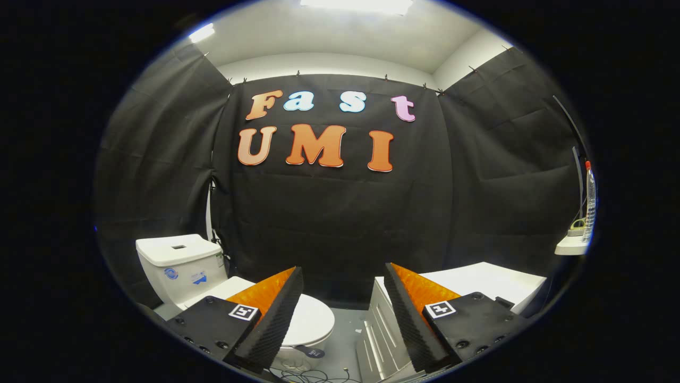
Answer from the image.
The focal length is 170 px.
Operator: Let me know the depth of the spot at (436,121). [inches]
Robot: 47.4 inches
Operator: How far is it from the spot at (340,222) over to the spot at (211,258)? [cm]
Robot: 81.7 centimeters
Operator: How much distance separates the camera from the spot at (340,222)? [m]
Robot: 1.137 meters
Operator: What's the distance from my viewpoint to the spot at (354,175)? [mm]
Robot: 1124 millimeters
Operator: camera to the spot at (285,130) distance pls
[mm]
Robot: 1103 millimeters
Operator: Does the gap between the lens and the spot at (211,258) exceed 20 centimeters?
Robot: Yes
